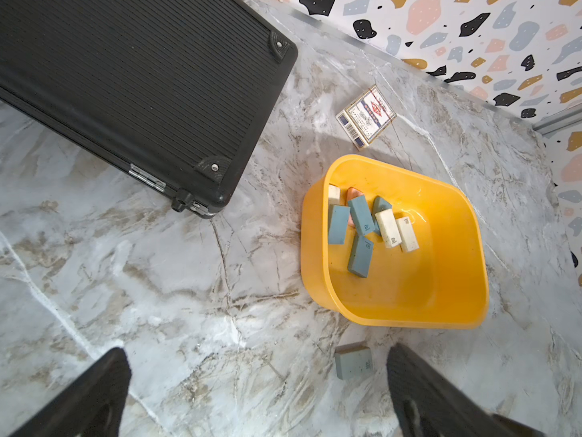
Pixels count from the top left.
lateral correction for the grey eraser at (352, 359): right
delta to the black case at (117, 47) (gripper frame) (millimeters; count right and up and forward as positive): (-117, +96, +194)
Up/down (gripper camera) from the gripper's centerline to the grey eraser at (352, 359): down
